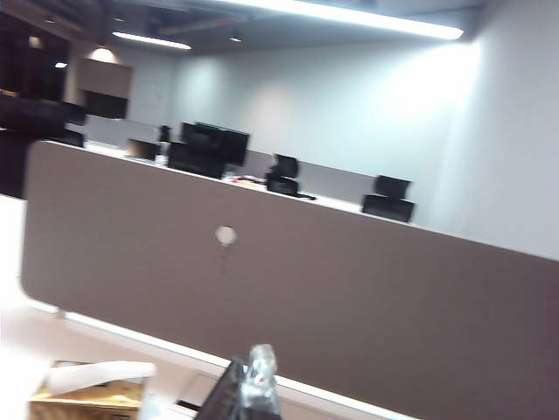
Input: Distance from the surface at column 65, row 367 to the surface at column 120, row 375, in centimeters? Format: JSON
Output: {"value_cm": 7.4}
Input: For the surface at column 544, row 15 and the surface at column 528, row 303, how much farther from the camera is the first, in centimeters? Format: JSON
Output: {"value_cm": 177.1}
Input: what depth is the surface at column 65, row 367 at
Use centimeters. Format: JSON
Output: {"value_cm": 53.5}
